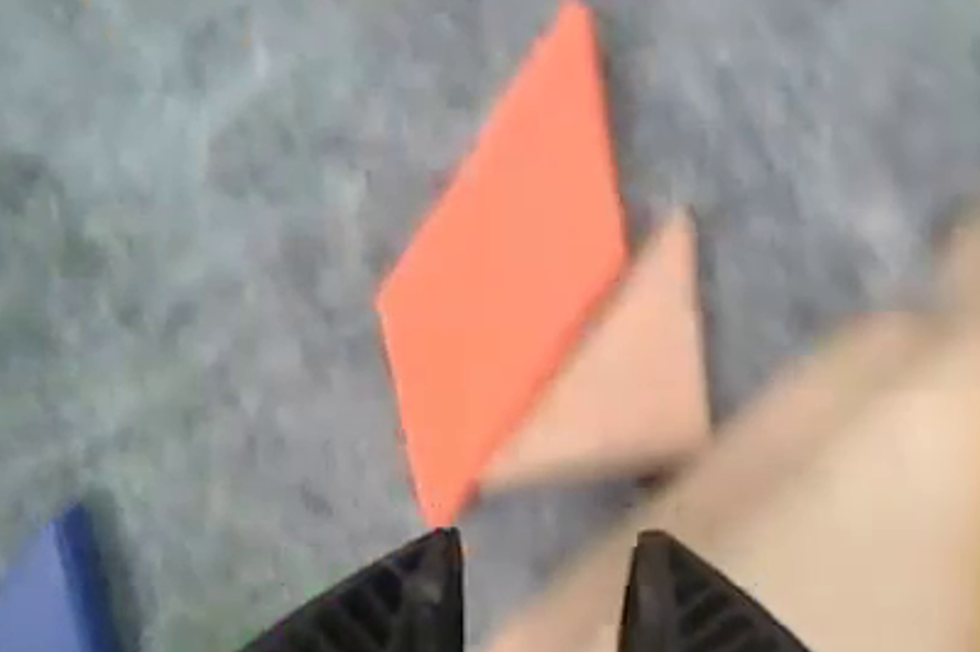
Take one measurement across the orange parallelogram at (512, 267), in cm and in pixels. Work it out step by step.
Real size: about 2.7 cm
Opposite edges: (428, 213), (591, 317)
Size in the image = sqrt((591 - 428)^2 + (317 - 213)^2) = 193 px
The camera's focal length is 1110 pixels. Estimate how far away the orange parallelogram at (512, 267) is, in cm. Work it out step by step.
Depth = focal length * real size / size in the image = 1110 * 2.7 / 193 = 15.5 cm
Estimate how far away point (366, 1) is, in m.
0.157
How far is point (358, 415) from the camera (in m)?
0.167
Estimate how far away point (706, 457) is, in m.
0.171
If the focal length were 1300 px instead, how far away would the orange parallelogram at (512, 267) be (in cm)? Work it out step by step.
Depth = focal length * real size / size in the image = 1300 * 2.7 / 193 = 18.2 cm
